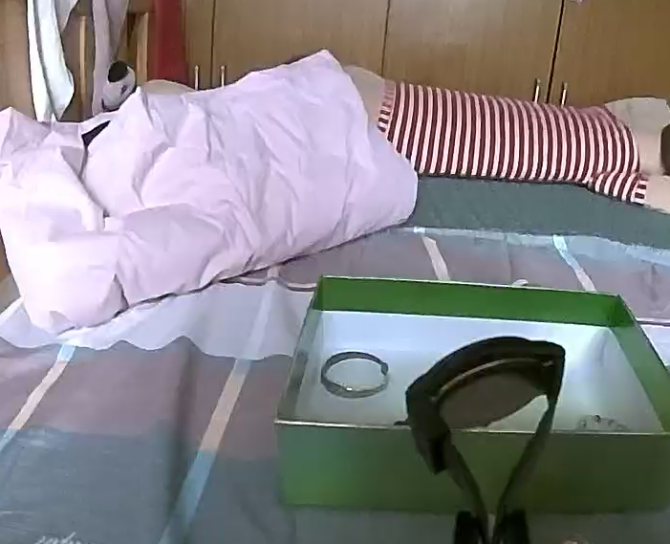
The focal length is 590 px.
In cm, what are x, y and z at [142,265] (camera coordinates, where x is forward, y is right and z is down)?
(58.6, -19.9, -1.3)

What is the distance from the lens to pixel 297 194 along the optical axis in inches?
27.41

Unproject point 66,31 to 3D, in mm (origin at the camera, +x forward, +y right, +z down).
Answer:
(744, -407, -357)

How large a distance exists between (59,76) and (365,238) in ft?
1.600

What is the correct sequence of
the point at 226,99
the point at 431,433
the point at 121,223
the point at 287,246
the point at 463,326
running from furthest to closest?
the point at 226,99 → the point at 287,246 → the point at 121,223 → the point at 463,326 → the point at 431,433

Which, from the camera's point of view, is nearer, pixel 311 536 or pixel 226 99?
pixel 311 536

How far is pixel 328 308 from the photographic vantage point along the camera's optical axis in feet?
1.718

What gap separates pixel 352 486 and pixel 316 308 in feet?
0.582

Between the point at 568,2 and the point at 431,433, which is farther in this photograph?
the point at 568,2

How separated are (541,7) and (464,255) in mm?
772

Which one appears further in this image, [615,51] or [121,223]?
[615,51]

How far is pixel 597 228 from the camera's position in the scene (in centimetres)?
86.2

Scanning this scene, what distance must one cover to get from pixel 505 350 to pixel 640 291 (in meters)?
0.626

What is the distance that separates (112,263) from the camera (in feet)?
1.861

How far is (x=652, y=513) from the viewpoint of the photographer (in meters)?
0.337

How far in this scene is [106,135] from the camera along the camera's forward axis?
678 mm

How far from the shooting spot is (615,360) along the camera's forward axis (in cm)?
46.8

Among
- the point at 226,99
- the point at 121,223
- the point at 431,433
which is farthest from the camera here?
the point at 226,99

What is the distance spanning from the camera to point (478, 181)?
3.505 feet

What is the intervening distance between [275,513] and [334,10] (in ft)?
3.645

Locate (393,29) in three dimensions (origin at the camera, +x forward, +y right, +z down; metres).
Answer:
(1.214, 0.100, -0.535)

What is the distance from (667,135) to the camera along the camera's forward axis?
1004mm

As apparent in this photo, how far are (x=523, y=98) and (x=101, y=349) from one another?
1.072m
